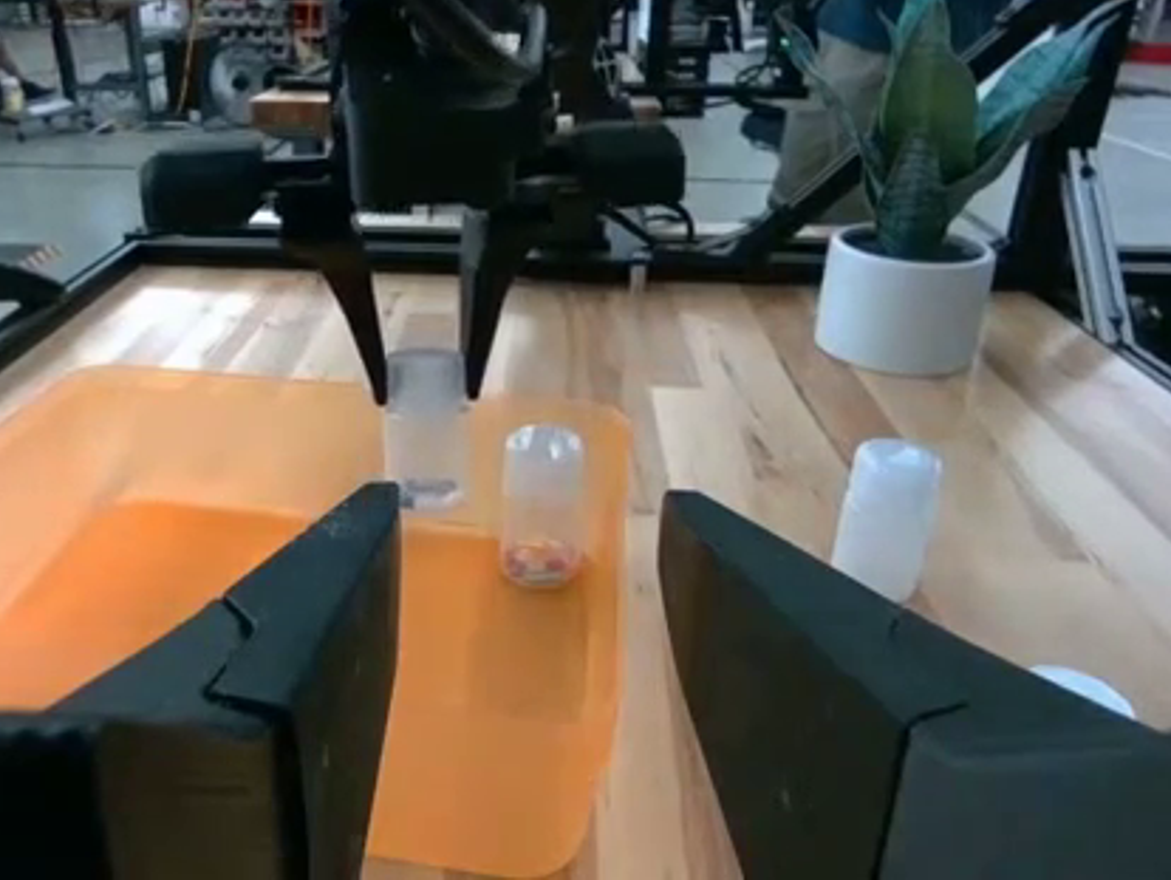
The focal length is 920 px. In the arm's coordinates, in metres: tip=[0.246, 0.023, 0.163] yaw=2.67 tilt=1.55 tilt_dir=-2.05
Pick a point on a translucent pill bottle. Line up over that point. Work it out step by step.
Translucent pill bottle: at (428, 437)
Spot straight below the gripper: below the picture
Gap right in the picture ≈ -0.025 m
Gap up in the picture ≈ 0.240 m
Picture right, in the arm's axes = (cos(yaw), sin(yaw)) = (cos(2.67), sin(2.67)) = (-0.891, 0.454)
Picture up, in the arm's axes = (-sin(yaw), cos(yaw)) = (-0.454, -0.891)
Move = gap right × picture right + gap up × picture up = -0.025 × (-0.891, 0.454) + 0.240 × (-0.454, -0.891) = (-0.087, -0.225) m
Target = tip + move = (0.246, 0.023) + (-0.087, -0.225) = (0.159, -0.202) m
Length of the move = √((-0.087)² + (-0.225)²) = 0.241 m
Already lined up (within 0.02 m)? 0.241 ≥ 0.02, so no
